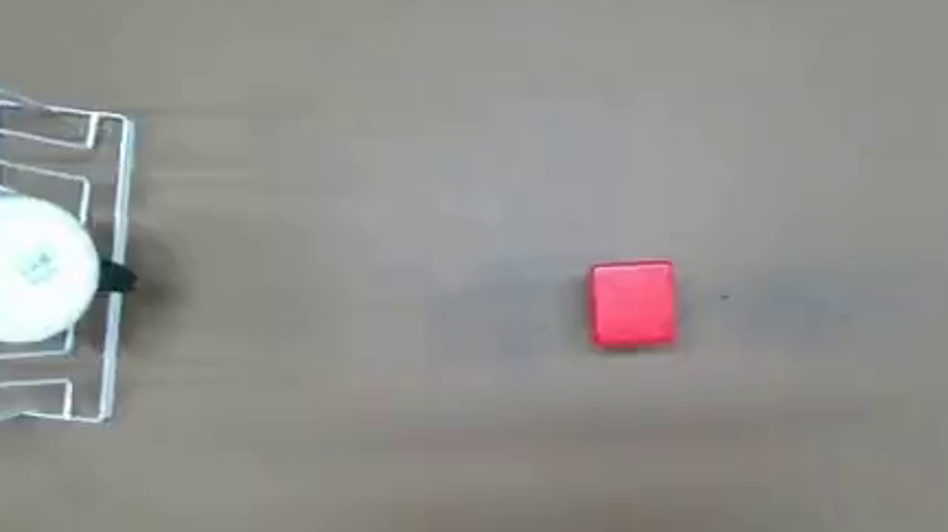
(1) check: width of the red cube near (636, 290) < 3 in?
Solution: yes
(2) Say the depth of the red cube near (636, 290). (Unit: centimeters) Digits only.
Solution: 51.5
